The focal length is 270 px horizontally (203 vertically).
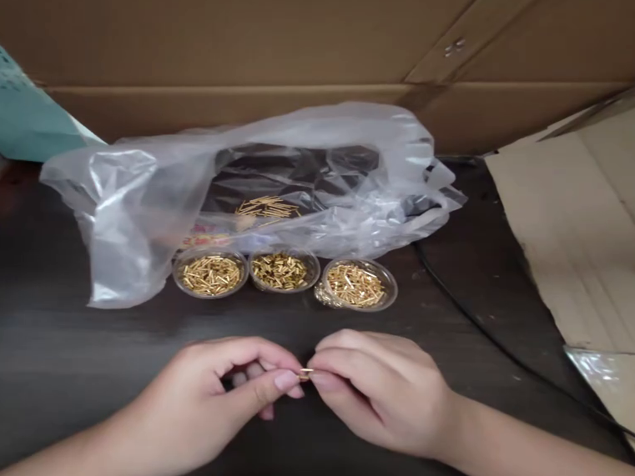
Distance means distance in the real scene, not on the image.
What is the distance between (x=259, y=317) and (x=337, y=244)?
0.431 feet

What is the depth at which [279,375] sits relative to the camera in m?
0.185

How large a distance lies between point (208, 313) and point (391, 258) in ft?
0.765

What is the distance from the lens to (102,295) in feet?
0.380

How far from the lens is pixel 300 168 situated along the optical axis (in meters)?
0.374

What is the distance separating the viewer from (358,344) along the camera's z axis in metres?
0.191

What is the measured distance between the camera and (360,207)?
13.49 inches

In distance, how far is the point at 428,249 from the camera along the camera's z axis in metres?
0.398

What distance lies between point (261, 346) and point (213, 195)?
23.7 cm

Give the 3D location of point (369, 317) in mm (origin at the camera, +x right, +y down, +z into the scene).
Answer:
(49, 109, 310)

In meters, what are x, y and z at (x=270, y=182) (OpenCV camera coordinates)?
(-0.063, -0.099, 0.354)

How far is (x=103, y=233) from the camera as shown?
0.355ft

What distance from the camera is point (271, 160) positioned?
356 millimetres

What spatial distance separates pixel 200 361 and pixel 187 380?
0.015m

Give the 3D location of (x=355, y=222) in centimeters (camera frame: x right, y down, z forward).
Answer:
(3.8, -2.3, 32.1)

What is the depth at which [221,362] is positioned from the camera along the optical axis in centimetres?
17.1
